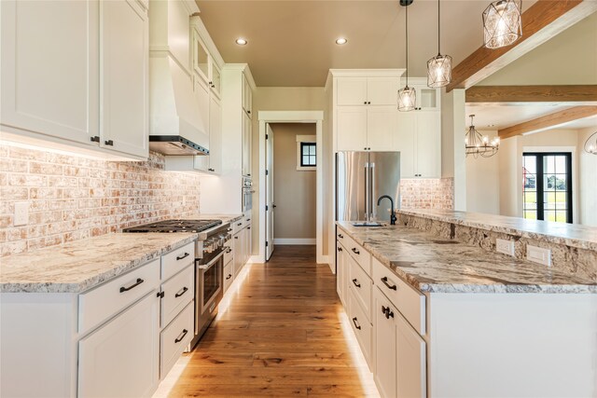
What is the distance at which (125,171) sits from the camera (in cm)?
215

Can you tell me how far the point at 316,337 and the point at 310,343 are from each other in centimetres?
10

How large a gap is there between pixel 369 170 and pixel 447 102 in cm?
162

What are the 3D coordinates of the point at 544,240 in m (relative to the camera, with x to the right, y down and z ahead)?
(1.04, 0.18, 1.19)

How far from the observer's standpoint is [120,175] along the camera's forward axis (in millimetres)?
2096

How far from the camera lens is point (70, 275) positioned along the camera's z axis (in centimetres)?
102

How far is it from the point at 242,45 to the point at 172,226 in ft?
7.93

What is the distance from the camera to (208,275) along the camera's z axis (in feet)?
7.61

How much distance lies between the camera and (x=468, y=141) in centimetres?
619

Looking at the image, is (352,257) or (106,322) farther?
(352,257)

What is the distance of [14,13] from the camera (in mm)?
1048

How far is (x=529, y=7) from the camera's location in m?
2.70

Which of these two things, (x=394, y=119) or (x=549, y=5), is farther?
(x=394, y=119)

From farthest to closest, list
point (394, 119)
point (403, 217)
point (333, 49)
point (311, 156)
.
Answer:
point (311, 156), point (394, 119), point (333, 49), point (403, 217)

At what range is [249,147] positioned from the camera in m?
4.55

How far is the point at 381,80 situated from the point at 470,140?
129 inches

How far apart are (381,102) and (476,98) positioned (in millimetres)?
1516

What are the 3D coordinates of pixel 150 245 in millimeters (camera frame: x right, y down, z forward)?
(-829, 261, 1574)

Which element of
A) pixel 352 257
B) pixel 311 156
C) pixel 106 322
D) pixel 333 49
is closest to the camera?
pixel 106 322

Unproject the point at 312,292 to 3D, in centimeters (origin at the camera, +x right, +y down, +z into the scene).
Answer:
(17, 112, 337)

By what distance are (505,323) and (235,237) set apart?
2.90 meters

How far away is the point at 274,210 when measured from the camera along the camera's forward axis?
648 centimetres
